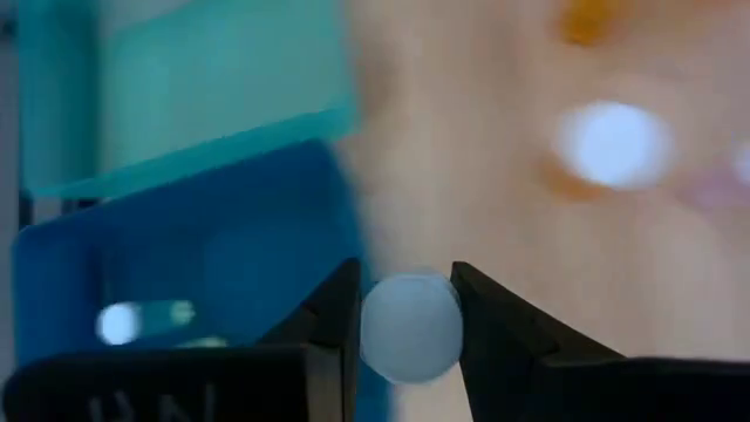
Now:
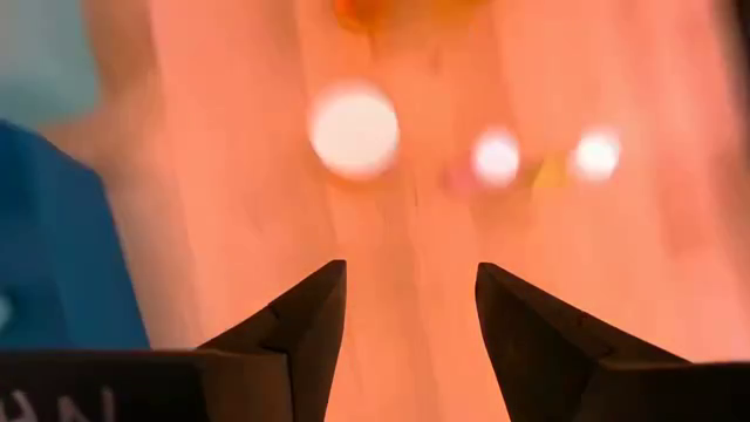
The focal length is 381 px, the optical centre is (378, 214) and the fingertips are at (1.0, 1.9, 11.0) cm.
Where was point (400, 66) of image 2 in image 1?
[629, 78]
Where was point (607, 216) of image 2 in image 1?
out of view
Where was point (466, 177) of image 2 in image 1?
[711, 191]
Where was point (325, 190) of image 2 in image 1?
[553, 196]
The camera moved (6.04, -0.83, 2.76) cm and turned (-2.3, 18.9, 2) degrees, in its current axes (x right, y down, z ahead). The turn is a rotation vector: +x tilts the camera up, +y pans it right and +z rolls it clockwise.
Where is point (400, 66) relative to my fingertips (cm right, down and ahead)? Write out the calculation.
Match in image 1: (629, 78)
Lens distortion: small
With the camera's turn undone = (629, 78) rotated by (2.3, -18.9, -2) degrees = (474, 75)
Parallax in x = 474 - 400 = 74 px
Pixels from centre = 474 - 378 = 96 px
Depth = (focal length * move right - pixels from centre * move ahead) / parallax = (381 * 6.04 - 96 * 2.76) / 74 = (2301.24 - 264.96) / 74 = 2036.28 / 74 = 27.5 cm
Right of the camera = (x - centre x) * depth / focal length = (400 - 378) * 27.5 / 381 = 1.6 cm
Down from the camera = (y - centre y) * depth / focal length = (66 - 214) * 27.5 / 381 = -10.7 cm
Offset = (right, down, depth) - fingertips = (1.6, -10.7, 27.5) - (1.0, 1.9, 11.0) = (0.6, -12.6, 16.5) cm
Between the fingers? no
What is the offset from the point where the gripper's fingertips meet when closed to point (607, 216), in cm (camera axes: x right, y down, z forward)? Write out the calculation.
Match in image 1: out of view, so can't triangulate
Depth ≈ 27.0 cm
Right of the camera ≈ 16.4 cm
Down from the camera ≈ 0.1 cm
Offset = (right, down, depth) - fingertips = (16.4, 0.1, 27.0) - (1.0, 1.9, 11.0) = (15.4, -1.8, 16.0) cm
Between the fingers? no
